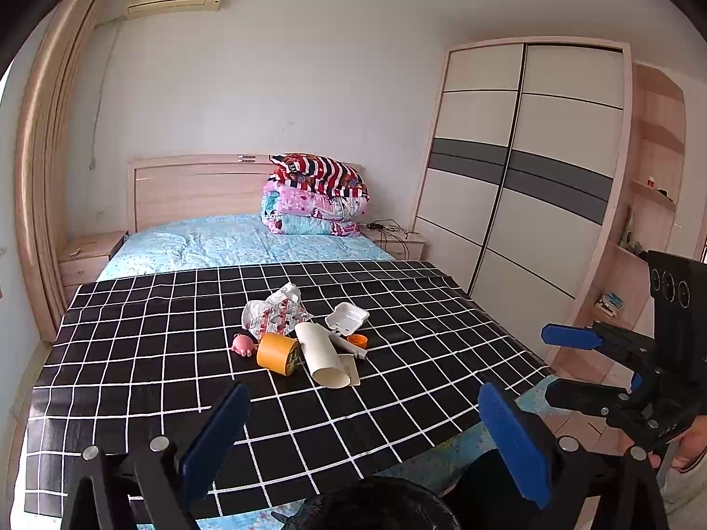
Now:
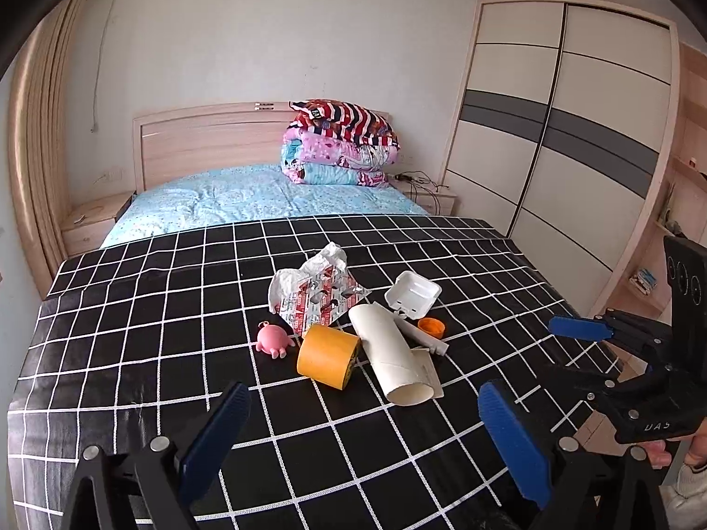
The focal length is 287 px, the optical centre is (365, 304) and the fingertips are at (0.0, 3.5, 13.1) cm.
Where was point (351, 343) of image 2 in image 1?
[290, 343]
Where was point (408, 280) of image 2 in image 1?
[345, 309]
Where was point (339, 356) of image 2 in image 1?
[282, 350]
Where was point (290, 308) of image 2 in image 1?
[256, 326]
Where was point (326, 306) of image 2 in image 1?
[281, 325]
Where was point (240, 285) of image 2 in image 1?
[222, 311]
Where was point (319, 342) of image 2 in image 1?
[270, 343]
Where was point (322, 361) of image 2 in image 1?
[271, 354]
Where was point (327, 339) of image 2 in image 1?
[276, 341]
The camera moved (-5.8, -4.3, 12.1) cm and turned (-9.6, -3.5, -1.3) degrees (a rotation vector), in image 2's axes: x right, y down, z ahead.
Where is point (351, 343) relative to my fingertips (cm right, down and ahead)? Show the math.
Match in image 1: (290, 343)
Lens distortion: small
With the camera's turn undone = (290, 343) rotated by (9.6, 3.5, 1.3) degrees = (309, 293)
Shift in y = 293 − 343 = -50 px
Pixels from centre = 293 − 304 = -11 px
Depth = (focal length × move down − pixels from centre × move ahead) / shift = (287 × (-4.3) − (-11) × 12.1) / (-50) = (-1234.1 − (-133.1)) / (-50) = -1101 / (-50) = 22.0 cm
Right of the camera = (x − centre x) × depth / focal length = (351 − 365) × 22.0 / 287 = -1.1 cm
Down from the camera = (y − centre y) × depth / focal length = (343 − 304) × 22.0 / 287 = 3.0 cm
From the fingertips = (right, down, depth) − fingertips = (-1.1, 3.0, 22.0) − (0.0, 3.5, 13.1) = (-1.1, -0.5, 8.9) cm
Between the fingers? no
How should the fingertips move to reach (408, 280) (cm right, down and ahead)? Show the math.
Match in image 1: (345, 309)
Lens distortion: small
With the camera's turn undone = (345, 309) rotated by (9.6, 3.5, 1.3) degrees = (363, 260)
Shift in x = 363 − 408 = -45 px
Pixels from centre = 363 − 365 = -2 px
Depth = (focal length × move right − pixels from centre × move ahead) / shift = (287 × (-5.8) − (-2) × 12.1) / (-45) = (-1664.6 − (-24.2)) / (-45) = -1640.4 / (-45) = 36.5 cm
Right of the camera = (x − centre x) × depth / focal length = (408 − 365) × 36.5 / 287 = 5.5 cm
Down from the camera = (y − centre y) × depth / focal length = (280 − 304) × 36.5 / 287 = -3.1 cm
From the fingertips = (right, down, depth) − fingertips = (5.5, -3.1, 36.5) − (0.0, 3.5, 13.1) = (5.5, -6.6, 23.4) cm
Between the fingers? no
